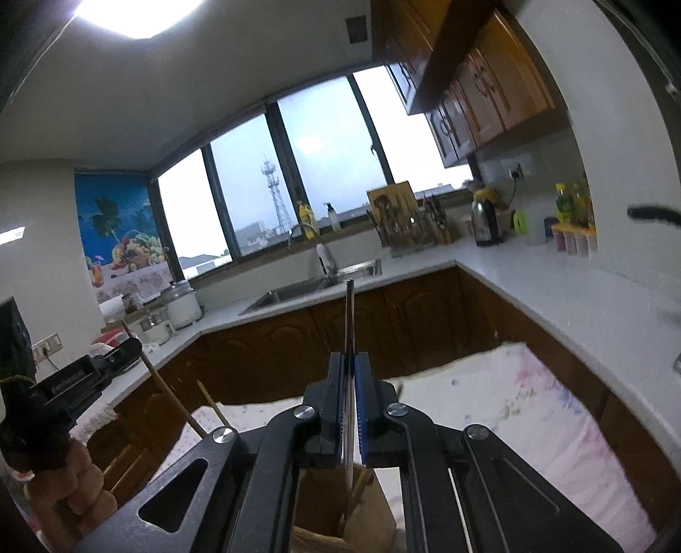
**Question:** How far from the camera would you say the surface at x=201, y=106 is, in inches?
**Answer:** Around 53.5 inches.

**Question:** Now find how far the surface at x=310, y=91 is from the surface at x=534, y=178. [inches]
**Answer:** Around 72.4 inches.

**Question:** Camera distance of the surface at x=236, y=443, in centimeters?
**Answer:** Around 6.3 centimeters.

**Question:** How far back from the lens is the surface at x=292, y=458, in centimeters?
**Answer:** Around 5.9 centimeters.

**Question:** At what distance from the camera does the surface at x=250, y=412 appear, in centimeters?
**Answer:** Around 52.7 centimeters.

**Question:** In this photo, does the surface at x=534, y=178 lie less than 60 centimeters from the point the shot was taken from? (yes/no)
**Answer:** No.

